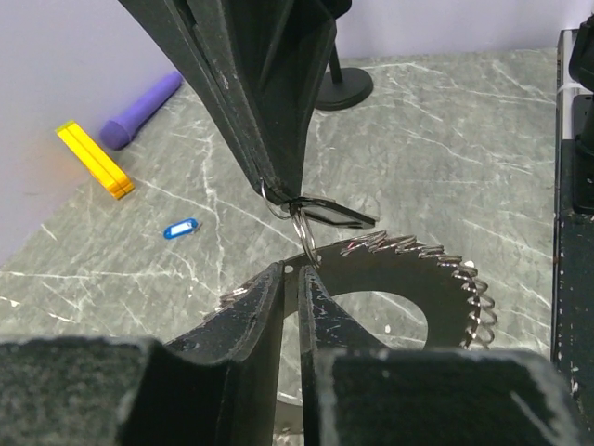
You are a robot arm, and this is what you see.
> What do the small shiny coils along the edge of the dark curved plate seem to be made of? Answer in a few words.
Shiny metal wire
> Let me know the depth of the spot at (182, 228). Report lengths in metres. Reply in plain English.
It's roughly 0.541 m from the lens.
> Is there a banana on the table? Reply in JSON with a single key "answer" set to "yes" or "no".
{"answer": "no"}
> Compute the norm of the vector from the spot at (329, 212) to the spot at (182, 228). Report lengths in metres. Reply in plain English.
Roughly 0.423 m.
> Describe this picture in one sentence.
Black gripper fingers are close to a small metal ring above a grey, marble-patterned surface, with a dark curved plate edged in metal coils and a few colourful objects lying around.
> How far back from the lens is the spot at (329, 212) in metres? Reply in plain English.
About 0.151 m from the camera.
